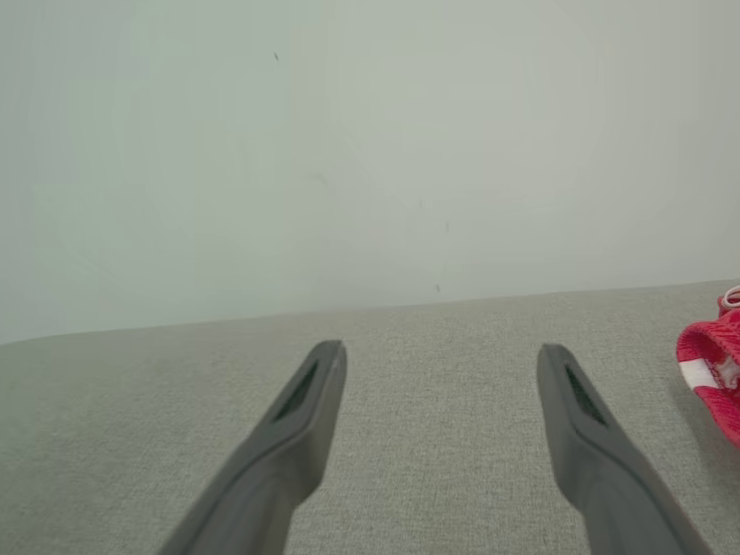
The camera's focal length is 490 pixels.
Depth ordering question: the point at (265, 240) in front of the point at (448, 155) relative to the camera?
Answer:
Nope
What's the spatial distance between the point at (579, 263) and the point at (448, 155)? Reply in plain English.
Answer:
approx 0.212 metres
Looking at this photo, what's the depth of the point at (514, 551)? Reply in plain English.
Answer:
Roughly 0.186 metres from the viewpoint.
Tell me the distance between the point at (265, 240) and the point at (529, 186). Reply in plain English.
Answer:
That's roughly 0.356 metres.
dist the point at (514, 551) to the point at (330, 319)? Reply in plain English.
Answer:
Around 0.262 metres, point to point.
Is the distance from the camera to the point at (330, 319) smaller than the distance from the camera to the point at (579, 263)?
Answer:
Yep
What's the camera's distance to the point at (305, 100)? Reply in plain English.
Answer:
About 0.593 metres.
